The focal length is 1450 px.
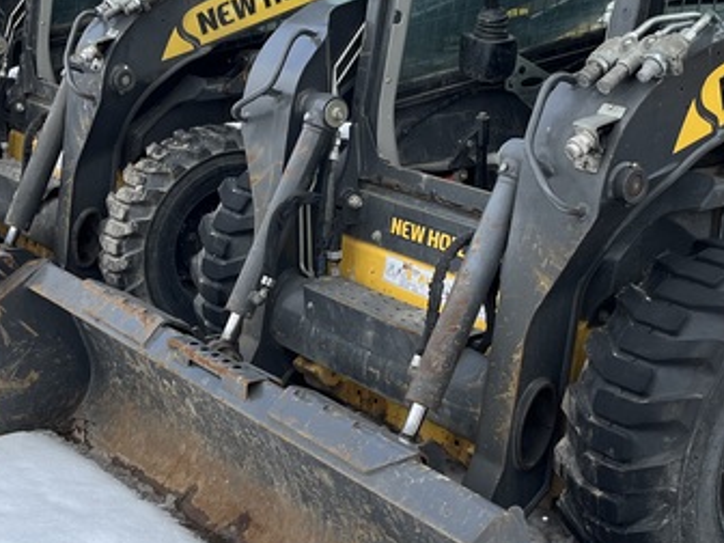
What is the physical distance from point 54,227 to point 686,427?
313cm

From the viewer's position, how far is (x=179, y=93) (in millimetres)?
5704

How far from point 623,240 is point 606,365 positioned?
0.34 m

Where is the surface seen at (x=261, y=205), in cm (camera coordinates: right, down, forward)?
(-30, -20, 429)

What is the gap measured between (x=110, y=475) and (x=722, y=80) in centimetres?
209

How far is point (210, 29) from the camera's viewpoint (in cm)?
561

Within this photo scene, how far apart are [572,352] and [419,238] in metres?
0.67

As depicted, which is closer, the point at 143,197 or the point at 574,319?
the point at 574,319

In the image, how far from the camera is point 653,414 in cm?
322

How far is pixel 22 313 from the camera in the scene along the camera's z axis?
4386 mm

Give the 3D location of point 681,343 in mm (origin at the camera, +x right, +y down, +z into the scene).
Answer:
(718, 161, 3257)

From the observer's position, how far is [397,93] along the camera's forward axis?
472cm

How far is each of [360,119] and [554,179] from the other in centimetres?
102

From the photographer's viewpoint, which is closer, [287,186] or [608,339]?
[608,339]

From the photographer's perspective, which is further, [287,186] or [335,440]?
[287,186]

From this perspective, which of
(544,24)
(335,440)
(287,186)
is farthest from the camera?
(544,24)

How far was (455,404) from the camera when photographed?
3705 mm

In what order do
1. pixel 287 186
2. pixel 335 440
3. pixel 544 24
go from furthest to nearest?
pixel 544 24 > pixel 287 186 > pixel 335 440

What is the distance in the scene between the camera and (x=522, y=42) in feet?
16.2

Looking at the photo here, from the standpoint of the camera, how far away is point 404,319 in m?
3.95

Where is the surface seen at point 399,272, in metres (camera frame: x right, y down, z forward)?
(0.11, 0.00, 4.09)

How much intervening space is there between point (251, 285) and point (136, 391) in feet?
1.64

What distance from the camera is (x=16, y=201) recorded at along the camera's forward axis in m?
5.48
